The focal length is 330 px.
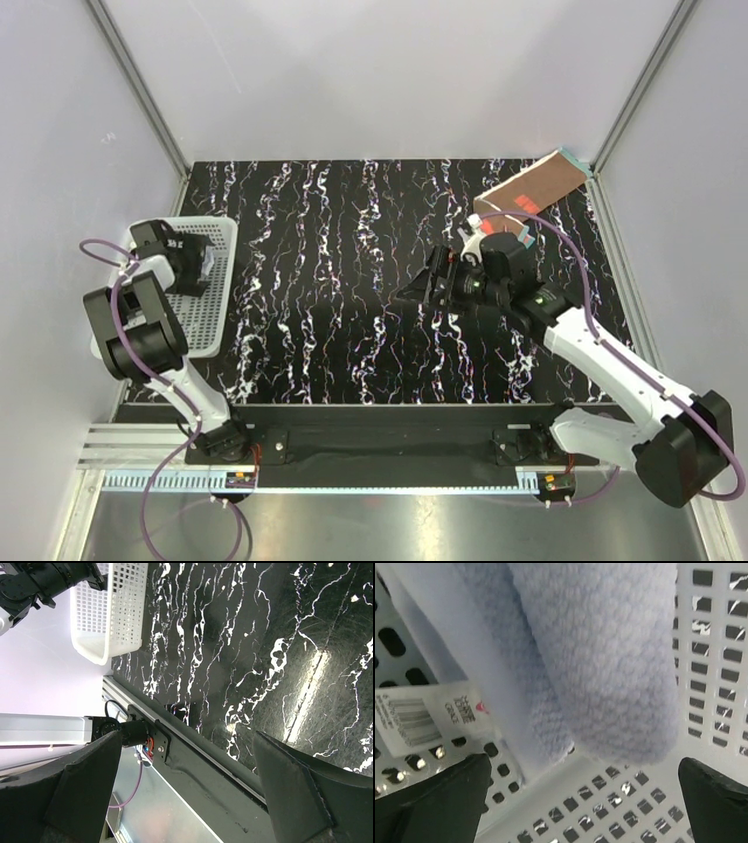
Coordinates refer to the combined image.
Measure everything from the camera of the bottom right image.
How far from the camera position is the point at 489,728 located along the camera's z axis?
139 mm

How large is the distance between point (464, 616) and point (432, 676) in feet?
0.128

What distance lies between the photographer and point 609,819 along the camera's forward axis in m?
0.177

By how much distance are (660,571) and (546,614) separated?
32 mm

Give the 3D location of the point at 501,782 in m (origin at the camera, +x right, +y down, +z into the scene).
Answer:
(-0.030, 0.040, 0.171)

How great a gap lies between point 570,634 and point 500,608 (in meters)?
0.023

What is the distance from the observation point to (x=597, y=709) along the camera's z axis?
0.104m

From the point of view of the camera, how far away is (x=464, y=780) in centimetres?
12.0

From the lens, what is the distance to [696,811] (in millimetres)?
119

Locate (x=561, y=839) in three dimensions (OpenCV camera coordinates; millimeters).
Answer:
(0, 73, 175)

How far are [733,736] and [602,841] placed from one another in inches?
3.38

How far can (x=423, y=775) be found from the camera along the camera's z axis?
0.472ft

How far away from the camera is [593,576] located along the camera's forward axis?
0.080 m

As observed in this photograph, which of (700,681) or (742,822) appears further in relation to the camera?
(700,681)

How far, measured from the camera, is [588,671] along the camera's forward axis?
3.78 inches

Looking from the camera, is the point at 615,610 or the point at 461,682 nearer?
the point at 615,610

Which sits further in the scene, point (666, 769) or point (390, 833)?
point (666, 769)
